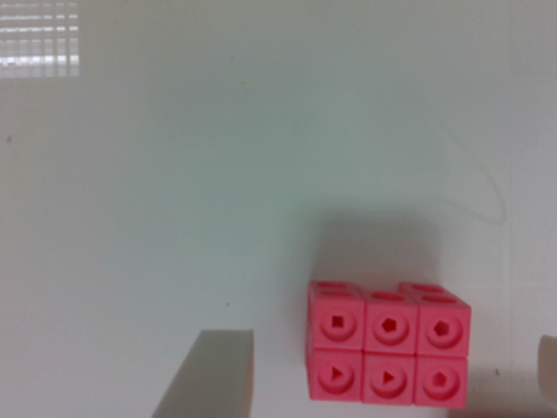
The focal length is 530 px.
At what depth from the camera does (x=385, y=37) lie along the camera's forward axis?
0.774ft

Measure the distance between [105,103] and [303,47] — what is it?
9.1cm

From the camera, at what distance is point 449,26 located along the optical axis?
0.236m

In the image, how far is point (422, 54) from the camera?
9.29 inches

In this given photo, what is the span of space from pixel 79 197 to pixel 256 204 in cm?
7.9

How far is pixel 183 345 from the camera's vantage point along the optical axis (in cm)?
24.0

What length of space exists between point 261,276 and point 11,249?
4.39 inches

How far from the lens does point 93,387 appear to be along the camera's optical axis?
0.241 meters

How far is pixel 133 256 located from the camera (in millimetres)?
239

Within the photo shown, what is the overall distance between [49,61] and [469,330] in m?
0.207

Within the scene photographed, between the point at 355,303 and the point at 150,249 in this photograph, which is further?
the point at 150,249

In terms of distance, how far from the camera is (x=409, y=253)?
23.9cm

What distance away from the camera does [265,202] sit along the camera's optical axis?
238 millimetres

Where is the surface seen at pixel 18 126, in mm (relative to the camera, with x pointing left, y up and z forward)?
(115, 36, 237)

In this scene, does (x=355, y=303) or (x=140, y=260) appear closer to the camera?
(x=355, y=303)

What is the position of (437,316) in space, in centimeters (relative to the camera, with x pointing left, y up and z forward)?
(-6.0, -4.1, 20.2)

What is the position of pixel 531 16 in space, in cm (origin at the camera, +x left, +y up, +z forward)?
(-11.0, 8.4, 23.6)

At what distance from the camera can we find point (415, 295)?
216 millimetres

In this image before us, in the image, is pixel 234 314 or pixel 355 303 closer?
pixel 355 303

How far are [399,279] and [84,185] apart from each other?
146mm

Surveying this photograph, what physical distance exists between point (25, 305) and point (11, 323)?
0.033 feet
